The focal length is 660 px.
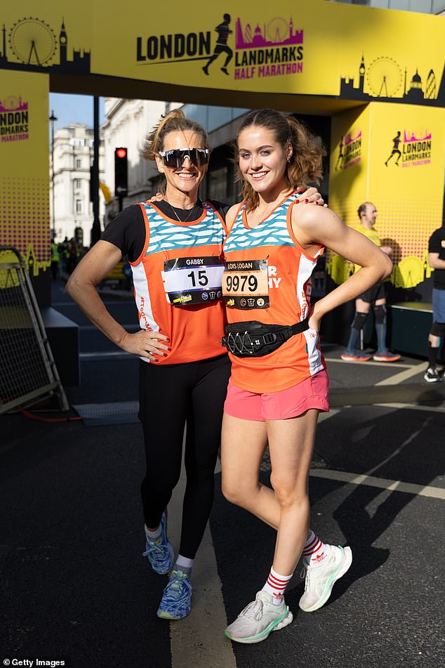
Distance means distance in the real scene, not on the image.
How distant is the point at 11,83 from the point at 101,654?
22.3 feet

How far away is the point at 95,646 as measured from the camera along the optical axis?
96.0 inches

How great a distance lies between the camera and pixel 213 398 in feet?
8.85

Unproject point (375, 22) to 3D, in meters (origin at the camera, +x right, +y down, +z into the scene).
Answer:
(2.15, -4.36, 9.24)

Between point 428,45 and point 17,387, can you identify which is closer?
point 17,387

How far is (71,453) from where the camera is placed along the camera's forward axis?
4793mm

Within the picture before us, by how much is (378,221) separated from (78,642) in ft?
27.2

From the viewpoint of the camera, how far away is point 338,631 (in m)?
2.54

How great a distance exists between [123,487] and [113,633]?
5.24 feet

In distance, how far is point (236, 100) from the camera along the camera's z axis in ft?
30.6

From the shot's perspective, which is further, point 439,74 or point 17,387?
point 439,74

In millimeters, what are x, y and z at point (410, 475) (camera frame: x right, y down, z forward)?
(1255, 939, 4398)

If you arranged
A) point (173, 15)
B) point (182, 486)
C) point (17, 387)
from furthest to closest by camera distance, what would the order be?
1. point (173, 15)
2. point (17, 387)
3. point (182, 486)

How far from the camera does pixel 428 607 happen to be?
8.89 ft

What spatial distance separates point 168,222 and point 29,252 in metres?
5.41

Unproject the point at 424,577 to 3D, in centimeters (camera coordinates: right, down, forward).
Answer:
(91, 110, 298)

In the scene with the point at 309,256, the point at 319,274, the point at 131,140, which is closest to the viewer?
the point at 309,256

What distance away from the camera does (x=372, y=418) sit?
19.2 feet

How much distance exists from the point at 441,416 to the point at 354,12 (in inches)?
238

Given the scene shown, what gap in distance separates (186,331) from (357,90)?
7.87 m

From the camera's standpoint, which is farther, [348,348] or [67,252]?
[67,252]

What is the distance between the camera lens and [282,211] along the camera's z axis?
95.8 inches

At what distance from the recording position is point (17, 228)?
758 cm
